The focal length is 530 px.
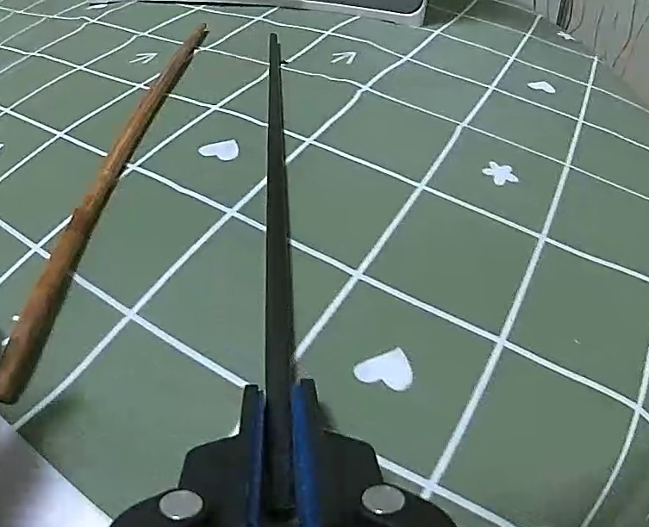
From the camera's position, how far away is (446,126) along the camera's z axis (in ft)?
0.735

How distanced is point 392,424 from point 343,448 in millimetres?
37

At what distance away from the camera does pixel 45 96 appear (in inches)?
9.19

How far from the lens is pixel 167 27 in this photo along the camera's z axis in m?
0.292

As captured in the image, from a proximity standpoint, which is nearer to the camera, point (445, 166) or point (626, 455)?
point (626, 455)

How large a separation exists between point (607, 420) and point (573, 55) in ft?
0.851

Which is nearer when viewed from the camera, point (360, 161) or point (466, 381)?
point (466, 381)

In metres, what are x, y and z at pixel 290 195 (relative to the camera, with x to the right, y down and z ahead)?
(-0.012, -0.024, 0.187)

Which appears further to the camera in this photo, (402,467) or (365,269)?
(365,269)

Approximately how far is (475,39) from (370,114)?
12.8 centimetres

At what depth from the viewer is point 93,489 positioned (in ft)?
0.371

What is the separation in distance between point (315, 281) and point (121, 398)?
0.067 metres

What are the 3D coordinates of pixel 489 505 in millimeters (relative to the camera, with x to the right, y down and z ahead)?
(42, 59, 117)

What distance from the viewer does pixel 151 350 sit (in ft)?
0.465

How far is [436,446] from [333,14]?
27.1cm

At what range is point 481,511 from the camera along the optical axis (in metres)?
0.116

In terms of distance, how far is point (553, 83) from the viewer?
0.267 m

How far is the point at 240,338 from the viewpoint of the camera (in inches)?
5.77

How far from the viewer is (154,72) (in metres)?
0.249

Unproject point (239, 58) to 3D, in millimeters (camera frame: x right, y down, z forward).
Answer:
(-43, -107, 260)

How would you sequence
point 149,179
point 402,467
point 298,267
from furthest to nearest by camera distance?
point 149,179, point 298,267, point 402,467

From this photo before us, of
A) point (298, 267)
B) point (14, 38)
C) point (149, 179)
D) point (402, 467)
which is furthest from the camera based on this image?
point (14, 38)

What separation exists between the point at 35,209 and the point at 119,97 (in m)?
0.081
